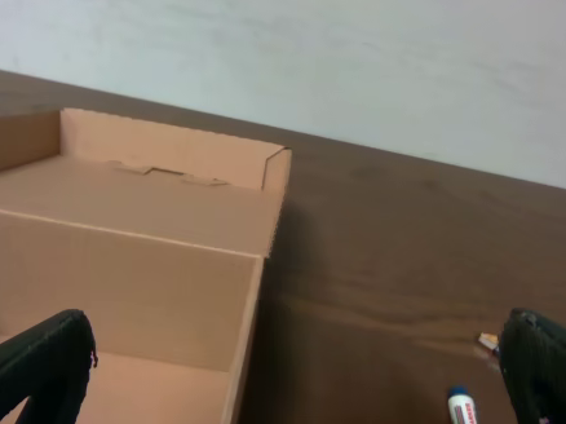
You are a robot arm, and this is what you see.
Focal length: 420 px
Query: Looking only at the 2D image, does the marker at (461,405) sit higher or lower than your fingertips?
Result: lower
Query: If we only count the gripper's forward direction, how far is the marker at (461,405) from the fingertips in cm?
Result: 11.0
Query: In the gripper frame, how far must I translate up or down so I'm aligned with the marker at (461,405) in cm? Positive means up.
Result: -15.9
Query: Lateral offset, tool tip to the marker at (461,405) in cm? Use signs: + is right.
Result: 10.5
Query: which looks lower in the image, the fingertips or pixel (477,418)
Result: pixel (477,418)
